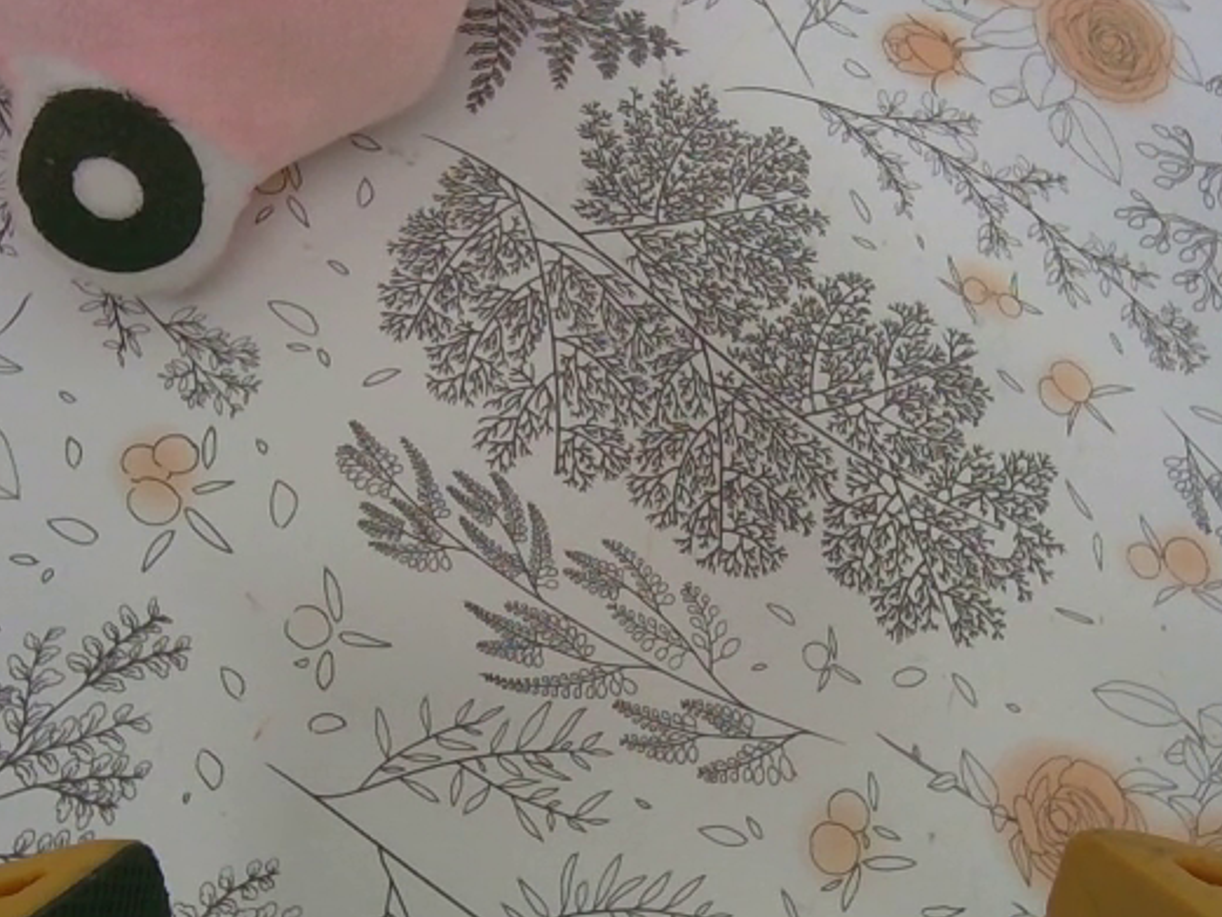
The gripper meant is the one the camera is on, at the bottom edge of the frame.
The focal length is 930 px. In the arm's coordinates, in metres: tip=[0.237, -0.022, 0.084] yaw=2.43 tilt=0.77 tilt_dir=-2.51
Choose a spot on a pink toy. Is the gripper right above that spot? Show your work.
Pink toy: pixel (245, 48)
Where the gripper would land: (514, 862)
Gap right in the image ≈ -0.050 m
Gap up in the image ≈ 0.123 m
Image right, in the arm's axes = (cos(yaw), sin(yaw)) = (cos(2.43), sin(2.43)) = (-0.757, 0.653)
Image up, in the arm's axes = (-sin(yaw), cos(yaw)) = (-0.653, -0.757)
Move = gap right · image right + gap up · image up = -0.050 · (-0.757, 0.653) + 0.123 · (-0.653, -0.757) = (-0.042, -0.126) m
Target = tip + move = (0.237, -0.022) + (-0.042, -0.126) = (0.195, -0.148) m
Distance to move = √((-0.042)² + (-0.126)²) = 0.133 m
Lined up (within 0.02 m)? 0.133 ≥ 0.02, so no
